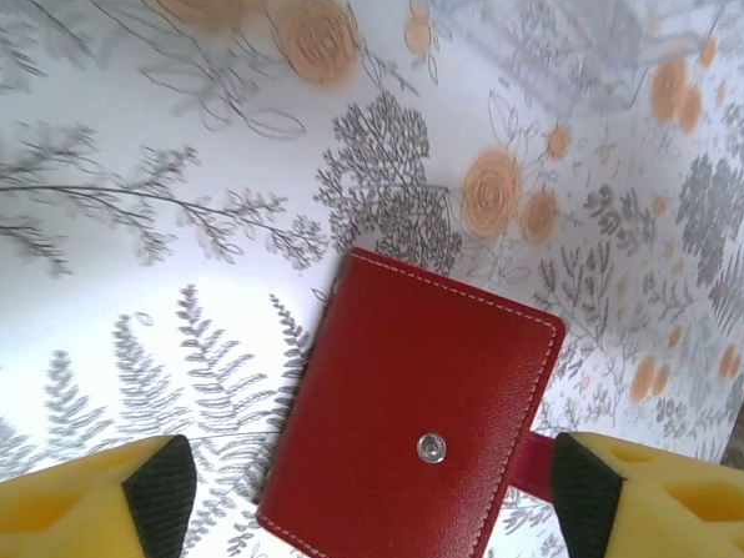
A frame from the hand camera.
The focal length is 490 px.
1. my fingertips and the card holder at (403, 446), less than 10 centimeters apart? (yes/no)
yes
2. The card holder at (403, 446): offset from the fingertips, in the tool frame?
right: 1.1 centimeters, down: 4.5 centimeters and forward: 4.7 centimeters
